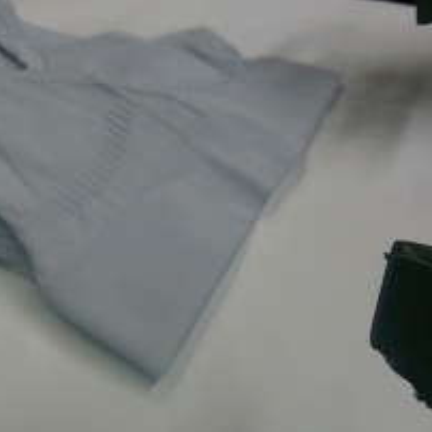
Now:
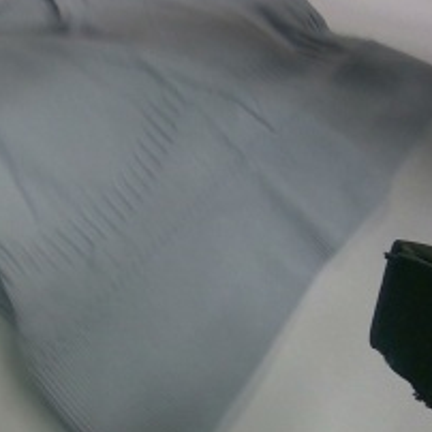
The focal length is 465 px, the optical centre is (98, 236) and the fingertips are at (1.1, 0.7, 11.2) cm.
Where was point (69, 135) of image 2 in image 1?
[48, 138]
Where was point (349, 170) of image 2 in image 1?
[271, 139]
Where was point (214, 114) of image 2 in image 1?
[158, 110]
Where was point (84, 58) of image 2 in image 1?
[51, 84]
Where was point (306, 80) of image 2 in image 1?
[228, 85]
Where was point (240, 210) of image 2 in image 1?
[190, 174]
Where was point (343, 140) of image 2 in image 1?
[263, 121]
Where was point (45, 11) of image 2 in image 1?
[14, 68]
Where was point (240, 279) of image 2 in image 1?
[198, 219]
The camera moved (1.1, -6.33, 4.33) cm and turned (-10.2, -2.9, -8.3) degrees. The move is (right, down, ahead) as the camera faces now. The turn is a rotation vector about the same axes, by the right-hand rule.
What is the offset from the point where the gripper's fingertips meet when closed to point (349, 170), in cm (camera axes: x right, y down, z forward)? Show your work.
Same point in image 1: (271, 139)
Lens distortion: small
Corrected for the turn = (271, 139) rotated by (10.2, 2.9, 8.3) degrees = (327, 76)
Shift in y = 76 - 170 = -94 px
Pixels from centre = 76 - 236 = -160 px
Depth = (focal length * move down - pixels from centre * move ahead) / shift = (465 * (-6.33) - (-160) * 4.33) / (-94) = (-2943.45 - (-692.8)) / (-94) = -2250.65 / (-94) = 23.9 cm
Right of the camera = (x - centre x) * depth / focal length = (349 - 98) * 23.9 / 465 = 12.9 cm
Down from the camera = (y - centre y) * depth / focal length = (170 - 236) * 23.9 / 465 = -3.4 cm
From the fingertips = (right, down, depth) - fingertips = (12.9, -3.4, 23.9) - (1.1, 0.7, 11.2) = (11.8, -4.1, 12.7) cm
Between the fingers? no
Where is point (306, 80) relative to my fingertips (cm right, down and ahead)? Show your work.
Same point in image 1: (228, 85)
Lens distortion: small
Corrected for the turn = (228, 85) rotated by (10.2, 2.9, 8.3) degrees = (294, 8)
Shift in y = 8 - 80 = -72 px
Pixels from centre = 8 - 236 = -228 px
Depth = (focal length * move down - pixels from centre * move ahead) / shift = (465 * (-6.33) - (-228) * 4.33) / (-72) = (-2943.45 - (-987.24)) / (-72) = -1956.21 / (-72) = 27.2 cm
Right of the camera ≈ 12.3 cm
Down from the camera ≈ -9.2 cm
From the fingertips = (right, down, depth) - fingertips = (12.3, -9.2, 27.2) - (1.1, 0.7, 11.2) = (11.2, -9.9, 16.0) cm
Between the fingers? no
